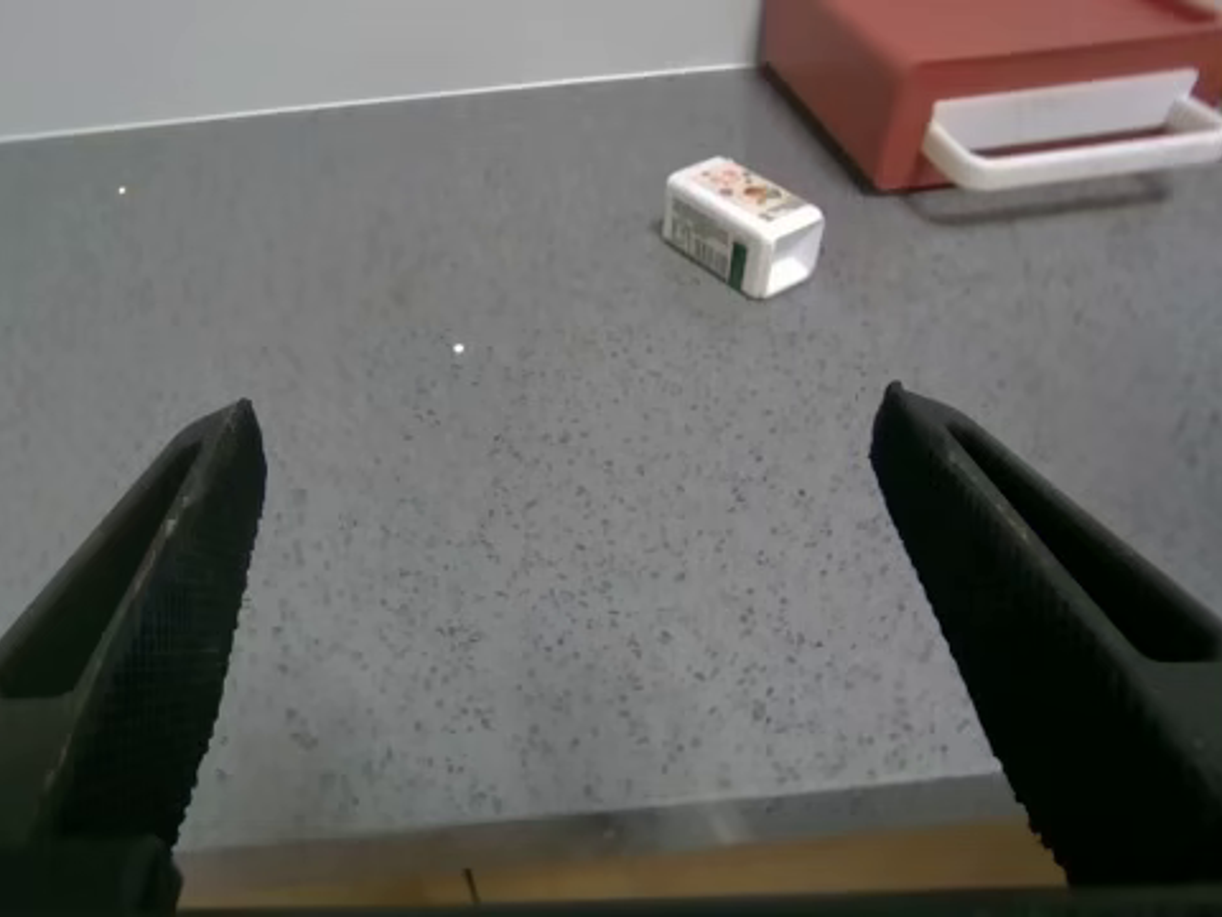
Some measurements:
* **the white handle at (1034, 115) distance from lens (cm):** 46.1
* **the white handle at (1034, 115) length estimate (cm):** 15.5
